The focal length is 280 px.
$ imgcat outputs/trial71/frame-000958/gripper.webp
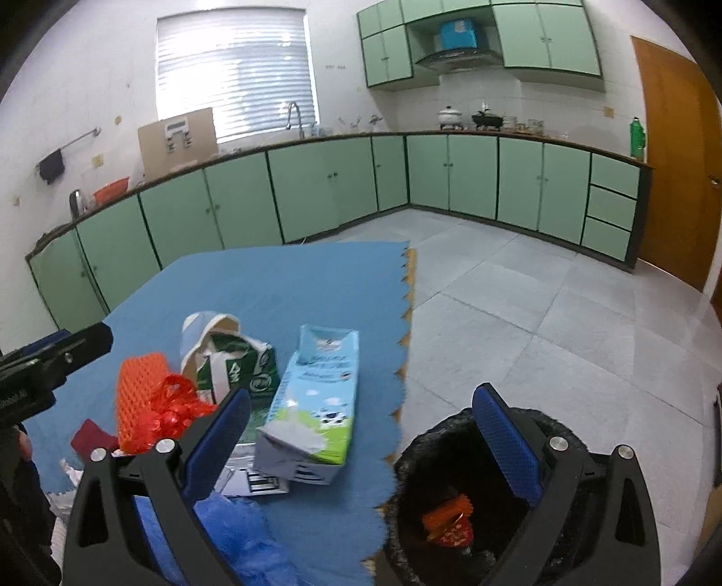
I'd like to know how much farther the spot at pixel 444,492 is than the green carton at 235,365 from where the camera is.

23.7 centimetres

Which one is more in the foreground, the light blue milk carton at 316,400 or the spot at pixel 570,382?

the light blue milk carton at 316,400

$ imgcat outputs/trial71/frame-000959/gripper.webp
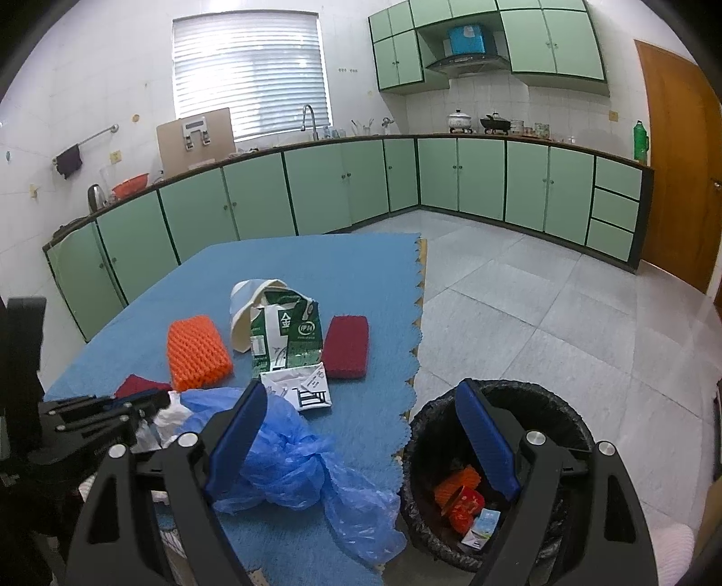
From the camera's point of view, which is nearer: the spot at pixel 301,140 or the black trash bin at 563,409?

the black trash bin at 563,409

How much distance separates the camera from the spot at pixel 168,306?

39.8 centimetres

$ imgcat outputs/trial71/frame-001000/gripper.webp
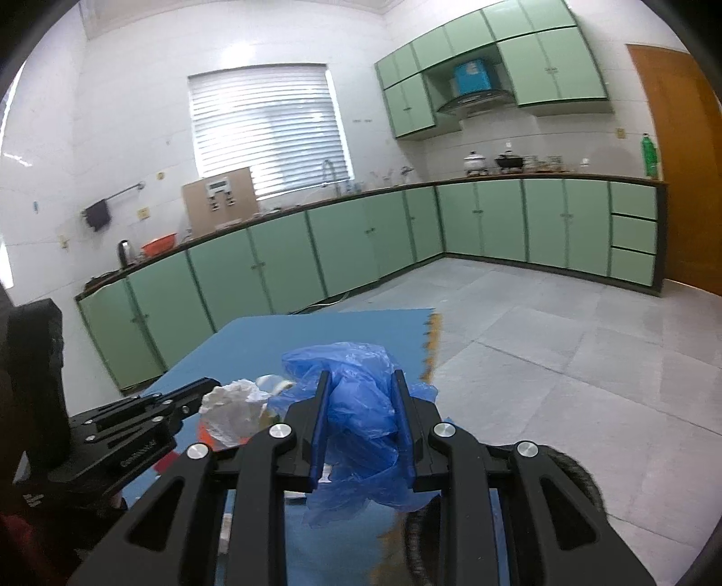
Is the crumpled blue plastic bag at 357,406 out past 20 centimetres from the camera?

nope

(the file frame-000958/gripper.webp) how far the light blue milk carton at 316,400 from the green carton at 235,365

6.9 centimetres

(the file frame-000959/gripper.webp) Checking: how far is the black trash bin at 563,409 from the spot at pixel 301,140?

258.8 centimetres

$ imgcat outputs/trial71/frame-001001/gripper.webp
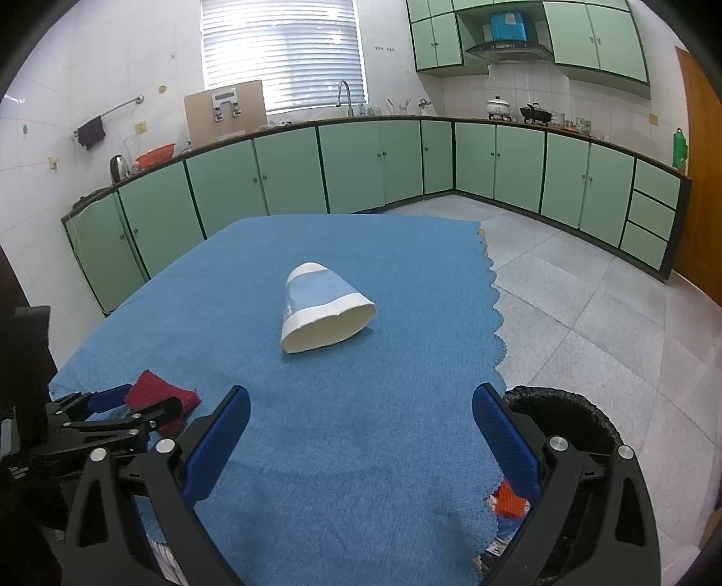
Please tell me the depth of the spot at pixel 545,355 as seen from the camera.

80.5 centimetres

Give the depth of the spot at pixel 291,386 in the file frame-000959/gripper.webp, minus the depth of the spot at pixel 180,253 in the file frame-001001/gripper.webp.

-119.4 centimetres

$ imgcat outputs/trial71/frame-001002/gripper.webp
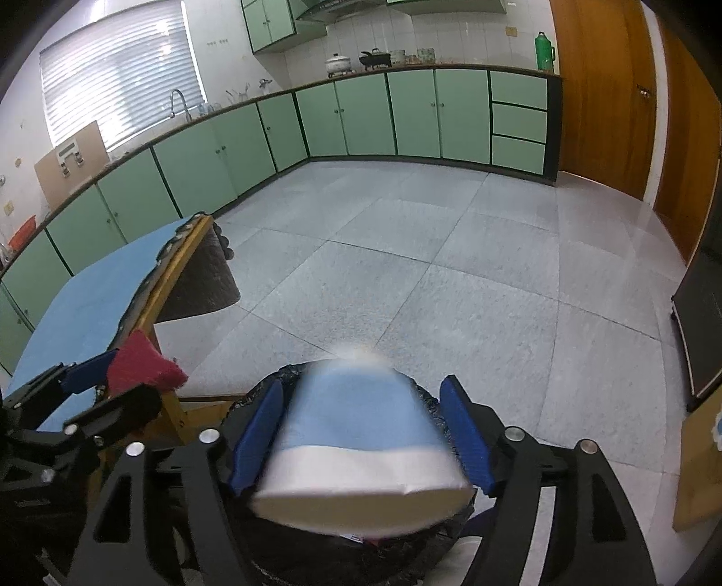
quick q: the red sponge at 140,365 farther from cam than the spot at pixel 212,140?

nope

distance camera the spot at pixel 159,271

27.0 centimetres

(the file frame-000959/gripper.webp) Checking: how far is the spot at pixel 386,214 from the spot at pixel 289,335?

237.9 centimetres

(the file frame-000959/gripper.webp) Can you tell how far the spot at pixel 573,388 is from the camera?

70.6 centimetres

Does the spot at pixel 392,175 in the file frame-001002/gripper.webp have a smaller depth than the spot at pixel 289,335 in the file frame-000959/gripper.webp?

nope

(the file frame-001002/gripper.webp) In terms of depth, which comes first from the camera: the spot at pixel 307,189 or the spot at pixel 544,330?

the spot at pixel 544,330

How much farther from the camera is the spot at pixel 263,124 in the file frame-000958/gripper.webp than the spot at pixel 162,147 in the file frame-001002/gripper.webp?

63.4 centimetres

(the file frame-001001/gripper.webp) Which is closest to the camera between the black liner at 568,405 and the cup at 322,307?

the cup

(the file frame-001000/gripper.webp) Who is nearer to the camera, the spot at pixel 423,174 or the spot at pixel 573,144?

the spot at pixel 573,144

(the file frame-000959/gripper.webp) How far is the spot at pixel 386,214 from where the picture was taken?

244.7 centimetres

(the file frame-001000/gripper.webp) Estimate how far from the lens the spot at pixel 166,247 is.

138.9 centimetres

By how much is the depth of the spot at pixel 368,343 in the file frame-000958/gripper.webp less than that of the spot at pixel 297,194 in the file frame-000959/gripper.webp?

157.2 centimetres

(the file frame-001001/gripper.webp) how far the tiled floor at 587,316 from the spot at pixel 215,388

133.0 centimetres

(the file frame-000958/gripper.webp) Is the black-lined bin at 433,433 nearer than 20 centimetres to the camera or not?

nope

